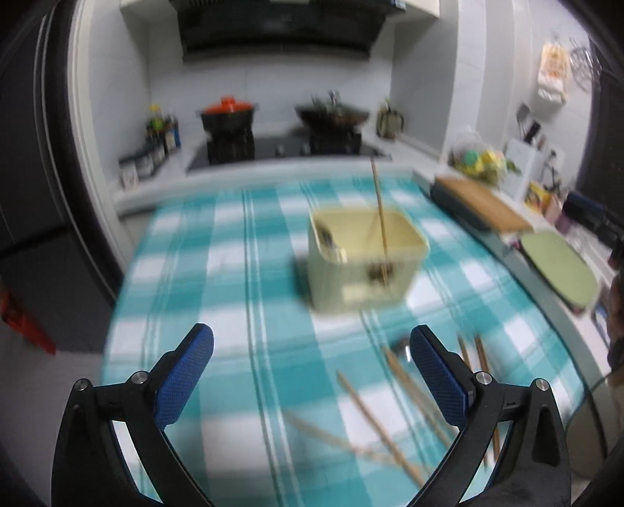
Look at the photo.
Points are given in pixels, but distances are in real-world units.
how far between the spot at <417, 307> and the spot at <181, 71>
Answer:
approximately 1284 mm
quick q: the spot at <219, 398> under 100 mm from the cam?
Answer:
no
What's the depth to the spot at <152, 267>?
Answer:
approximately 424 mm
